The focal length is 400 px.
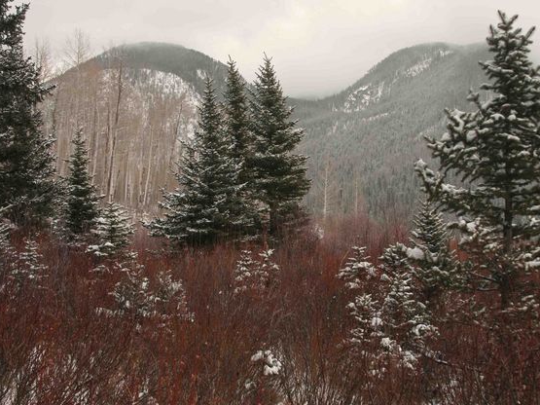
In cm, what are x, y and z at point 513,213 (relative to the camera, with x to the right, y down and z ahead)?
(323, 15, 515)

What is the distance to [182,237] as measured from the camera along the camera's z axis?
48.7 ft

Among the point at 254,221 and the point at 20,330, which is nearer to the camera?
the point at 20,330

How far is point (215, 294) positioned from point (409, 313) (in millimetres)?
3222

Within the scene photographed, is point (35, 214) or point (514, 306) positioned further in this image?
point (35, 214)

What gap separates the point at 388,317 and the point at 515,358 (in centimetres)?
304

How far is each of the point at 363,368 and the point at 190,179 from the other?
12394mm

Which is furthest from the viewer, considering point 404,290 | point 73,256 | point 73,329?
point 73,256

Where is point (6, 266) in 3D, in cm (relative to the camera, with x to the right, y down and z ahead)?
(-293, 71, 451)

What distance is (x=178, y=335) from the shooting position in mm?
4641

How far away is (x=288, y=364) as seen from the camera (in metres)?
5.31

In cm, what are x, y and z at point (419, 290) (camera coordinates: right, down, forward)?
(292, 172, 763)

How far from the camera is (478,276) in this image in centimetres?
526

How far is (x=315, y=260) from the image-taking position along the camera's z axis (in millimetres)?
11780

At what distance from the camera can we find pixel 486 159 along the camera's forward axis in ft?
16.8

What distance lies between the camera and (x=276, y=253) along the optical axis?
1320cm

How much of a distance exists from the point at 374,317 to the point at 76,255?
307 inches

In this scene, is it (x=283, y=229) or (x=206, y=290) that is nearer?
(x=206, y=290)

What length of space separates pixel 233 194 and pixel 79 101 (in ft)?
83.5

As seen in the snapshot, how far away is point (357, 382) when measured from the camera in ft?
11.6

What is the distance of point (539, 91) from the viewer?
5.04m

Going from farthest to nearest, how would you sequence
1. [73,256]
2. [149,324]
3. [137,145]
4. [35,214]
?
[137,145], [35,214], [73,256], [149,324]

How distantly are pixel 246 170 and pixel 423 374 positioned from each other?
13.9 metres
